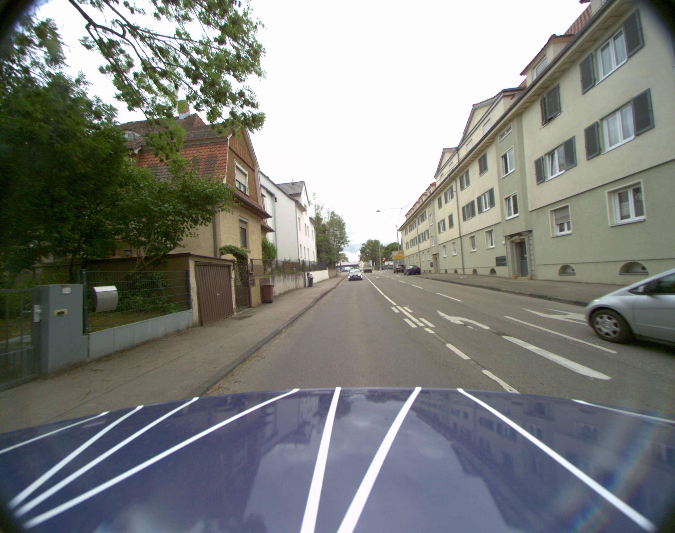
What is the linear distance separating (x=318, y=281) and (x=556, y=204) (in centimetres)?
2062

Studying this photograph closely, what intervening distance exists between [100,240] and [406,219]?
49.4 m

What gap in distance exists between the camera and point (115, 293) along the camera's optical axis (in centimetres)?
645

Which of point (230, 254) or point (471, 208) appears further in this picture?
point (471, 208)

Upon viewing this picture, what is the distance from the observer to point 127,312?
20.2ft

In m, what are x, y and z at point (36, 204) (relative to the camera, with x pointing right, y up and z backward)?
(-5.57, 1.19, -4.36)

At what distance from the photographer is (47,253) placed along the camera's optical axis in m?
5.34

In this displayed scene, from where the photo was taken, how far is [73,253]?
5.45m

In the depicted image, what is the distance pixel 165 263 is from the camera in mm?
6578

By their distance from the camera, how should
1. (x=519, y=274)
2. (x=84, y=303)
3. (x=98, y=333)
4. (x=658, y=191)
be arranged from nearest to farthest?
(x=84, y=303) < (x=98, y=333) < (x=658, y=191) < (x=519, y=274)

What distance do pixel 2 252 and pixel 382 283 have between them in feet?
67.7

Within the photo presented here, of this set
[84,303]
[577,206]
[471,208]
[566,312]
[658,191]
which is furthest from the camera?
[471,208]

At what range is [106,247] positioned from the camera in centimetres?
649

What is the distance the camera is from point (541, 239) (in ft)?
43.5

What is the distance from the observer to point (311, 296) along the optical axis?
13.8 meters

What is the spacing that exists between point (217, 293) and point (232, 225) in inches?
189

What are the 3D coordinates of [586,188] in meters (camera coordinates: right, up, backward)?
(10.86, 3.53, -10.41)

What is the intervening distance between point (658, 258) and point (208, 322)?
596 inches

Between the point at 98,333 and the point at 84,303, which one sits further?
the point at 98,333

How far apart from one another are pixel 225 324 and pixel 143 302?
2.26 metres

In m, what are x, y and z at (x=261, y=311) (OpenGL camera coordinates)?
(-3.29, -1.81, -10.14)

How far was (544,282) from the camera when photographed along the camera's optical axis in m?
13.2

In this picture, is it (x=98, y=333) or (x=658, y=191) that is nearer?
(x=98, y=333)
